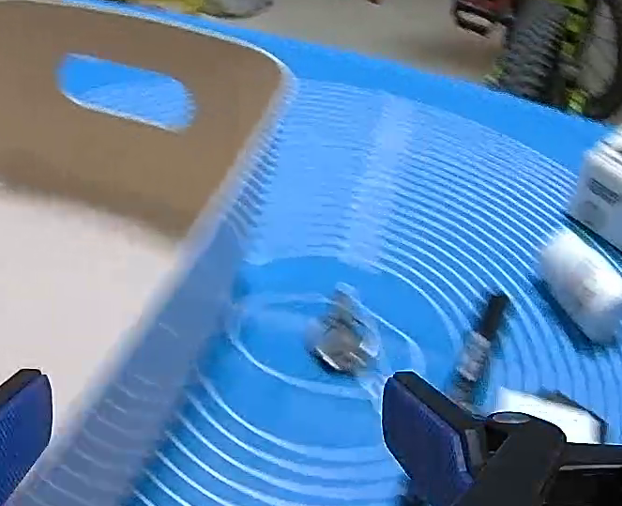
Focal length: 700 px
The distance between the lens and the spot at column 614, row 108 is 140.7 centimeters.
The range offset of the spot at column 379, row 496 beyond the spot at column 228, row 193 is 5.3 centimeters.
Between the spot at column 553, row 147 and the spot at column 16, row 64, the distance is 40.5 centimeters.
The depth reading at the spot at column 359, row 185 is 45.8 centimeters.
